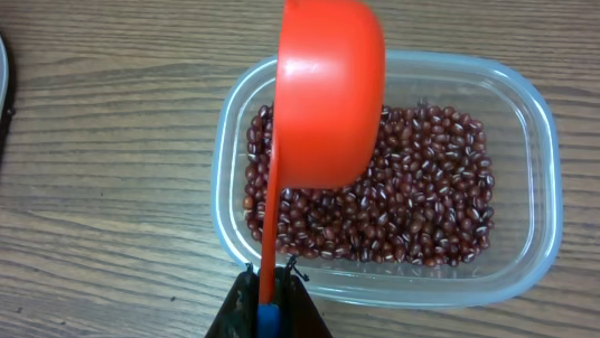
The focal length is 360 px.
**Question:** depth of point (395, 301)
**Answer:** 17 centimeters

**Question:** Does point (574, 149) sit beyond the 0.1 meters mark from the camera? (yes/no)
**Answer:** yes

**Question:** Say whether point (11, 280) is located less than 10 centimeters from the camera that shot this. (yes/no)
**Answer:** no

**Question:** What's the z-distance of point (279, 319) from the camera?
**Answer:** 7 centimeters

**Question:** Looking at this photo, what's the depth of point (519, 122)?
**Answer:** 18 centimeters

